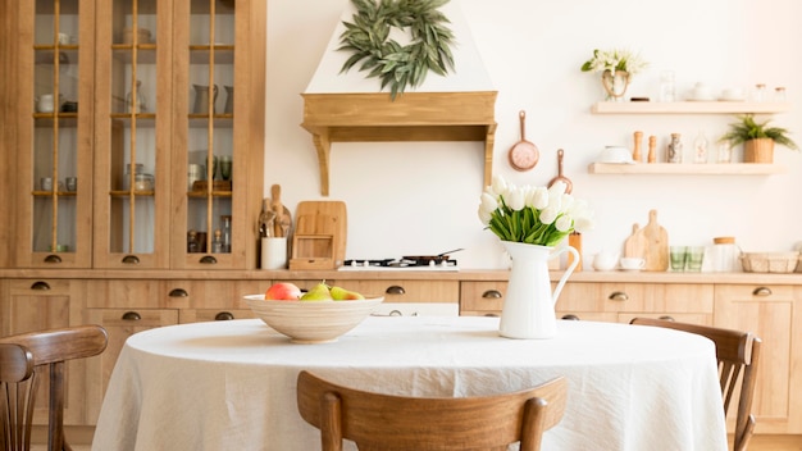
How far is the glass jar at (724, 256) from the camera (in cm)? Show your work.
Endpoints: (726, 236), (726, 272)
Actual span ≈ 19.3 cm
Apparent span = 272 - 236 = 36 px
Focal length ≈ 700 px
Depth = focal length * actual span / apparent span = 700 * 19.3 / 36 = 375.3 cm
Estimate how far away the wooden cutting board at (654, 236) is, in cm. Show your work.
Endpoints: (654, 209), (656, 271)
Actual span ≈ 34.0 cm
Apparent span = sqrt((656 - 654)^2 + (271 - 209)^2) = 62 px
Depth = focal length * actual span / apparent span = 700 * 34.0 / 62 = 383.9 cm
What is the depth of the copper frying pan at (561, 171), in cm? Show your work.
Endpoints: (560, 148), (549, 187)
Actual span ≈ 22.2 cm
Apparent span = sqrt((560 - 549)^2 + (187 - 148)^2) = 41 px
Depth = focal length * actual span / apparent span = 700 * 22.2 / 41 = 379.0 cm
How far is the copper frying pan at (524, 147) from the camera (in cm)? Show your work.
Endpoints: (525, 111), (510, 166)
Actual span ≈ 30.9 cm
Apparent span = sqrt((525 - 510)^2 + (166 - 111)^2) = 57 px
Depth = focal length * actual span / apparent span = 700 * 30.9 / 57 = 379.5 cm
